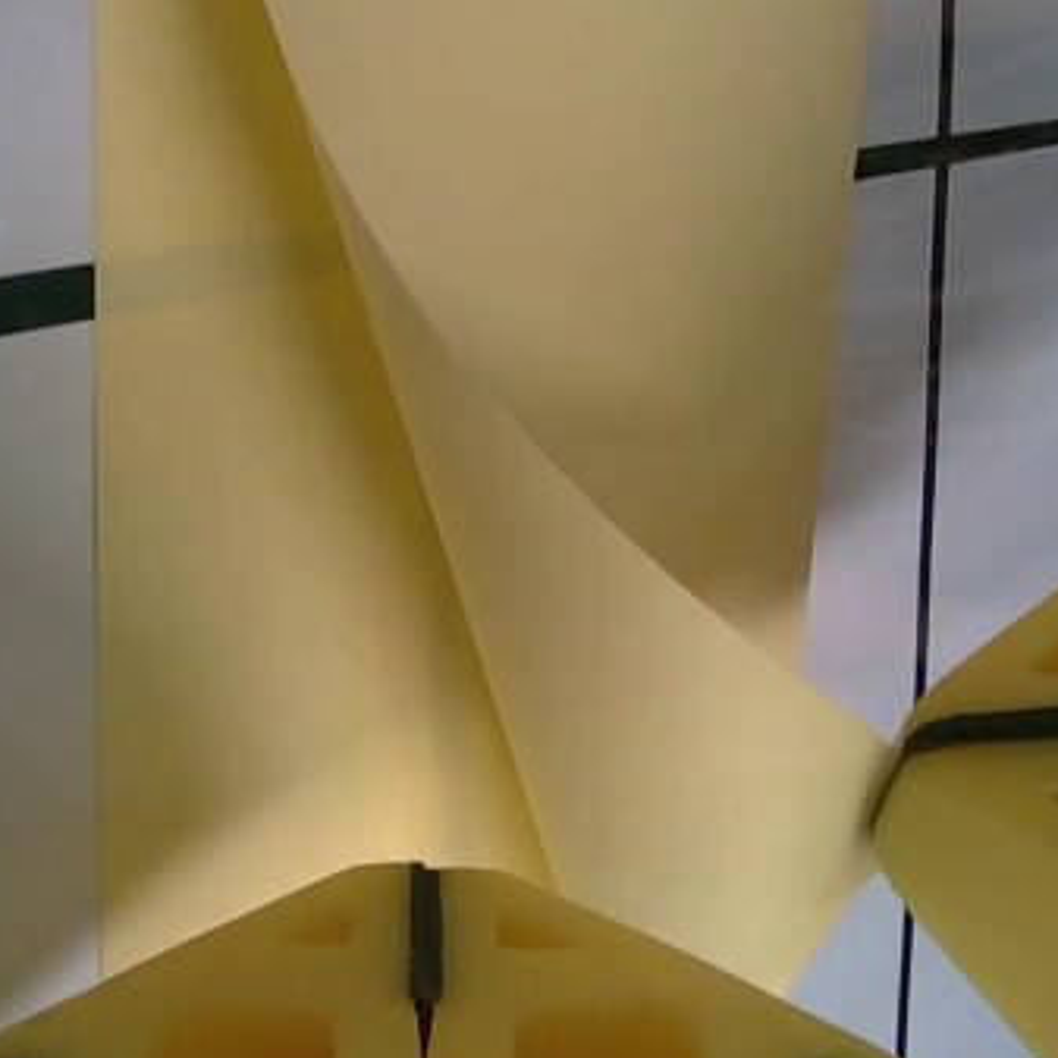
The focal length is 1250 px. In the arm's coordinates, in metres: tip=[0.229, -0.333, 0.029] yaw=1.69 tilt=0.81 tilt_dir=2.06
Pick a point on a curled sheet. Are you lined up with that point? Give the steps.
Curled sheet: at (488, 1)
Spot straight below the gripper: (268, 841)
Offset right in the image: about 0.025 m
Offset up in the image: about 0.072 m
Image right, in the arm's axes = (cos(yaw), sin(yaw)) = (cos(1.69), sin(1.69)) = (-0.119, 0.993)
Image up, in the arm's axes = (-sin(yaw), cos(yaw)) = (-0.993, -0.119)
Move = offset right * image right + offset up * image up = 0.025 * (-0.119, 0.993) + 0.072 * (-0.993, -0.119) = (-0.074, 0.016) m
Target = tip + move = (0.229, -0.333) + (-0.074, 0.016) = (0.155, -0.317) m
Distance to move = sqrt((-0.074)^2 + 0.016^2) = 0.076 m
Lined up (within 0.02 m)? 0.076 >= 0.02, so no
